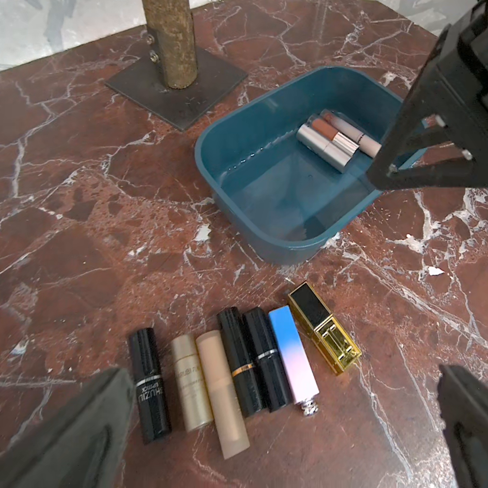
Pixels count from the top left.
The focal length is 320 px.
1. How far left or right should I steer the arm to line up with the dark metal plate at 178,106, in m? No need to be exact.
left: 0.14 metres
2. how far in front of the tool tip is the dark teal storage box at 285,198, along the approach
I need it in m. No need to be exact.
0.27 metres
3. Quick check: fingertips to the dark metal plate at 178,106, along the approach axis, how far, in m? No need to be exact.
0.37 metres
